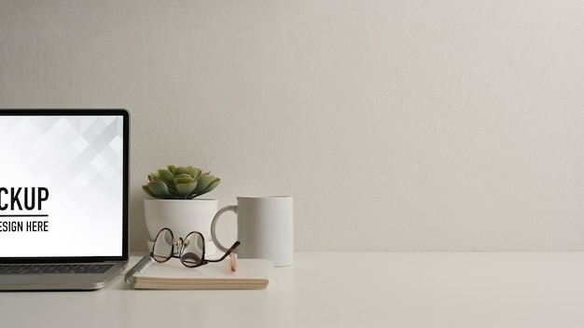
(1) Check the length of the notebook near (200, 274).
Solution: Approximately 182 millimetres.
(2) Determine the length of the eyeglass lens near (193, 250).
Solution: Approximately 46 millimetres.
(3) Which is farther out, the white mug or the notebook near (200, 274)?
Solution: The white mug.
(4) If I drew a straight line from the eyeglasses near (185, 249) to the white mug near (262, 228), how long would it be?
Solution: Approximately 134 millimetres.
